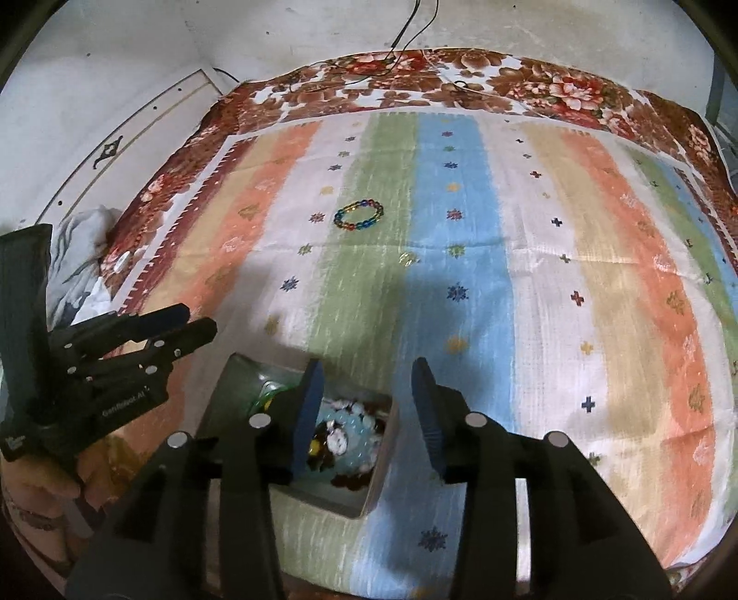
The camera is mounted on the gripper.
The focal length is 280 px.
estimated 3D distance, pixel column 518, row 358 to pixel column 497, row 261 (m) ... 0.11
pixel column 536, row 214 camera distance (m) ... 0.32
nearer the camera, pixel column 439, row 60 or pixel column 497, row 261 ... pixel column 497, row 261
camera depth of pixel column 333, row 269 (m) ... 0.33
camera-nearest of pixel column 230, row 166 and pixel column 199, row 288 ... pixel column 199, row 288
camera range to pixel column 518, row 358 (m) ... 0.23
